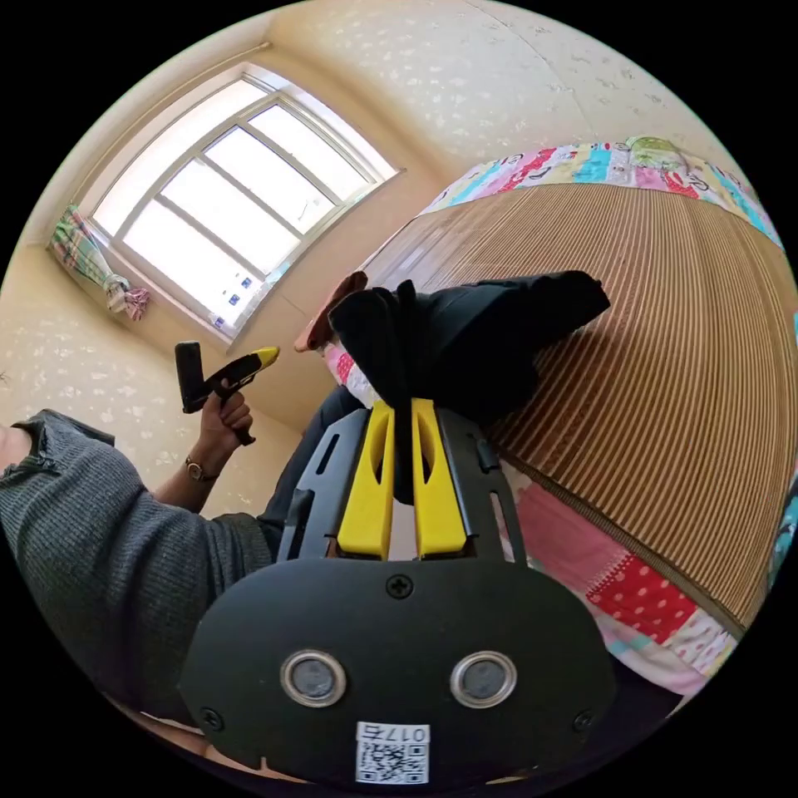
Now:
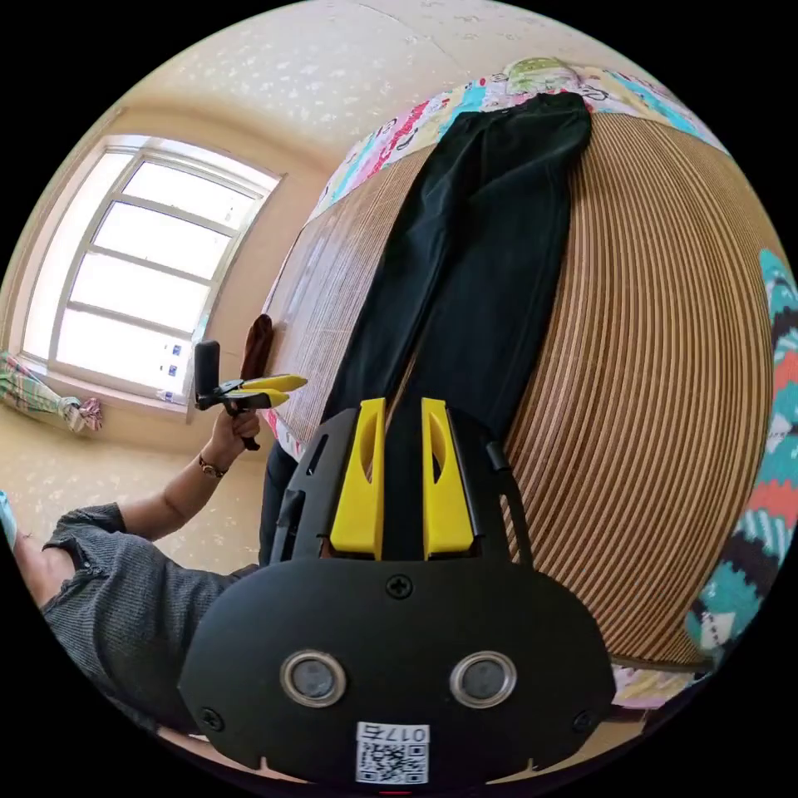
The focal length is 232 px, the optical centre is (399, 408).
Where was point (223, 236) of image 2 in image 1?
[328, 201]
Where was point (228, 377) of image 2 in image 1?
[284, 330]
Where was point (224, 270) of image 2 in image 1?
[320, 232]
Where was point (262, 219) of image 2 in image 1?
[372, 200]
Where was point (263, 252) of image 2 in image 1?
[363, 230]
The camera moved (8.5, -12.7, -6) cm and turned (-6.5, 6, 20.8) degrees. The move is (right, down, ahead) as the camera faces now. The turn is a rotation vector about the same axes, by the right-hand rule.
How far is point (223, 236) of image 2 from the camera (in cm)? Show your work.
In image 1: (328, 201)
Lens distortion: too large to triangulate
Depth by eye ~ 106.1 cm
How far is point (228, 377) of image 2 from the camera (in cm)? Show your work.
In image 1: (284, 330)
Lens distortion: too large to triangulate
Depth by eye ~ 130.5 cm
